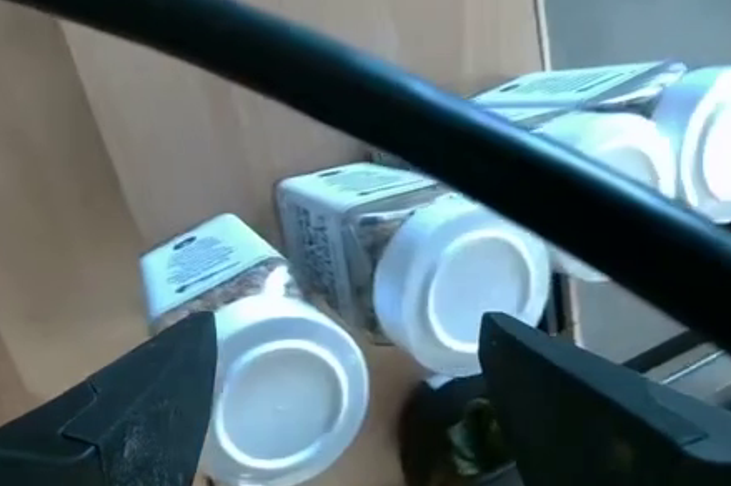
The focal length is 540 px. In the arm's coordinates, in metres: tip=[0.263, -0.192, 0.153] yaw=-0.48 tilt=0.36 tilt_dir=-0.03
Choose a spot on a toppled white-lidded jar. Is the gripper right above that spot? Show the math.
Toppled white-lidded jar: pixel (292, 370)
Going straight down, the gripper lands at: (296, 290)
Offset right in the image ≈ -0.005 m
Offset up in the image ≈ -0.017 m
Image right, in the arm's axes = (cos(yaw), sin(yaw)) = (cos(-0.48), sin(-0.48)) = (0.887, -0.462)
Image up, in the arm's axes = (-sin(yaw), cos(yaw)) = (0.462, 0.887)
Move = offset right * image right + offset up * image up = -0.005 * (0.887, -0.462) + (-0.017) * (0.462, 0.887) = (-0.012, -0.013) m
Target = tip + move = (0.263, -0.192) + (-0.012, -0.013) = (0.251, -0.205) m
Distance to move = sqrt((-0.012)^2 + (-0.013)^2) = 0.018 m
Lined up (within 0.02 m)? 0.018 < 0.02, so yes
